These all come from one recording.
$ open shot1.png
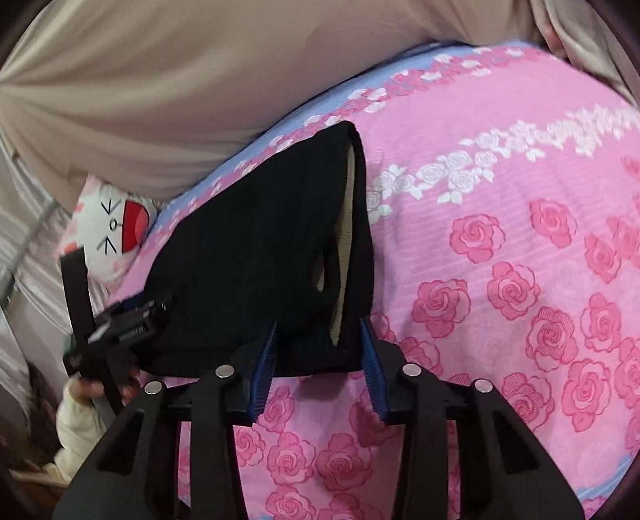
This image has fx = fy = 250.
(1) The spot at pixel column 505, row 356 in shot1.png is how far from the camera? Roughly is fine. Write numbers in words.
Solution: nine centimetres
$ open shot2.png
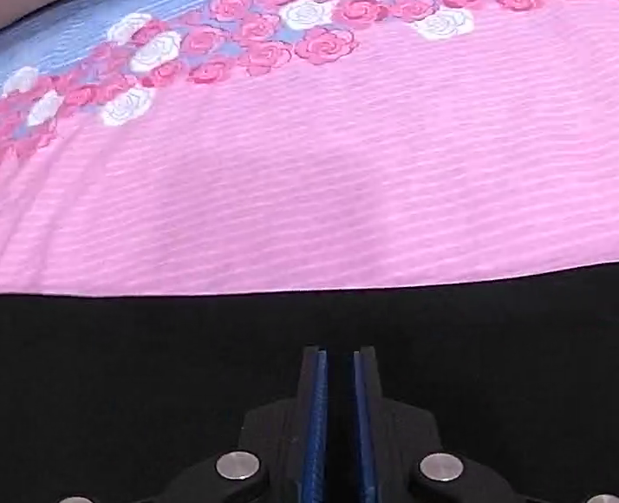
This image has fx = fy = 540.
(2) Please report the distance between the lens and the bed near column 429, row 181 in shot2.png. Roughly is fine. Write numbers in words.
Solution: twenty-one centimetres
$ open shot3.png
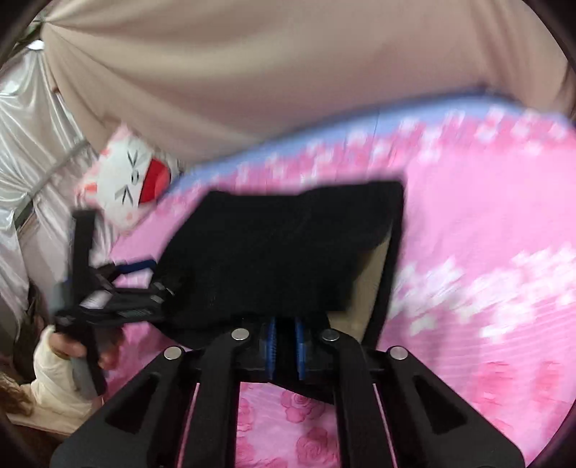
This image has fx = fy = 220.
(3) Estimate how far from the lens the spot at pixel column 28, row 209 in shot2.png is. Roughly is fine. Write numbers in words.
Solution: twenty-six centimetres
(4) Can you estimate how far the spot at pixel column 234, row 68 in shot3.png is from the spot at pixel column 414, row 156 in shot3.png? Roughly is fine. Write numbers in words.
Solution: thirty-four centimetres
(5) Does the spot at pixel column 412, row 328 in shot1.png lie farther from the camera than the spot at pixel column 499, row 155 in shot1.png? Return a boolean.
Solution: false
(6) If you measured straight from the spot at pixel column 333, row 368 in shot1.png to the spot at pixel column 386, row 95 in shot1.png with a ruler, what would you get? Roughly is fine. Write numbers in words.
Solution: thirty-nine centimetres
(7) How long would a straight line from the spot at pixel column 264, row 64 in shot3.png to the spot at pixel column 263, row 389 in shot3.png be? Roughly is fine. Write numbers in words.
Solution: forty-five centimetres
